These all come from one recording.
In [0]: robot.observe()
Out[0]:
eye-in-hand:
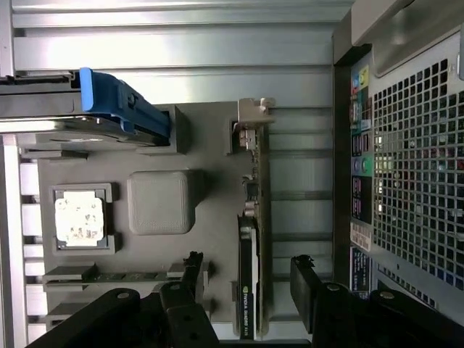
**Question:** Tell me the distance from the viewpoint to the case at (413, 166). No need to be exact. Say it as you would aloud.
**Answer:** seventeen centimetres

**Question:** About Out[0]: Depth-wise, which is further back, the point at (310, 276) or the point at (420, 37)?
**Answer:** the point at (420, 37)

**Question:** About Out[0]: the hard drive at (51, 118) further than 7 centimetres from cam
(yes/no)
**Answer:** yes

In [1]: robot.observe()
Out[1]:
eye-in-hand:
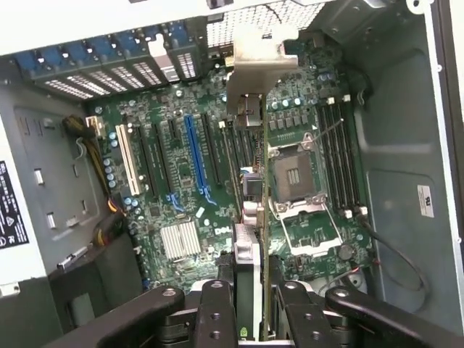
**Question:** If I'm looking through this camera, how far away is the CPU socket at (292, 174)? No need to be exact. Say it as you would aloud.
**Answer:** thirty-seven centimetres

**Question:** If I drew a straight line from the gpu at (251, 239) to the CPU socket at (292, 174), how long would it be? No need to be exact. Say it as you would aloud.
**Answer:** twenty-four centimetres

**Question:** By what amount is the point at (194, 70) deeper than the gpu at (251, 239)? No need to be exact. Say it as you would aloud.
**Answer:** seventeen centimetres

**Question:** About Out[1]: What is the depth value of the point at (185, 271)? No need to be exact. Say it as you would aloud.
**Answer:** thirty-seven centimetres

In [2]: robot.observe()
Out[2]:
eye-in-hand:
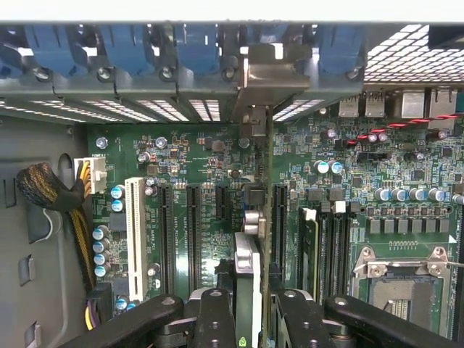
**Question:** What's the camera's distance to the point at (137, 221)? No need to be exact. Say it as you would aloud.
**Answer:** twenty centimetres

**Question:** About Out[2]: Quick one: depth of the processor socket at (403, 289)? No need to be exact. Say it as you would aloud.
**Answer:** twenty-two centimetres

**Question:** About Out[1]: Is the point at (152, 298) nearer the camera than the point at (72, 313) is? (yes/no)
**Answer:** yes

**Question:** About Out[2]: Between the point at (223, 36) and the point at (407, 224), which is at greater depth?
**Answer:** the point at (407, 224)

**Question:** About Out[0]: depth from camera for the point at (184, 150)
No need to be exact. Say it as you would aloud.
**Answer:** twenty-five centimetres

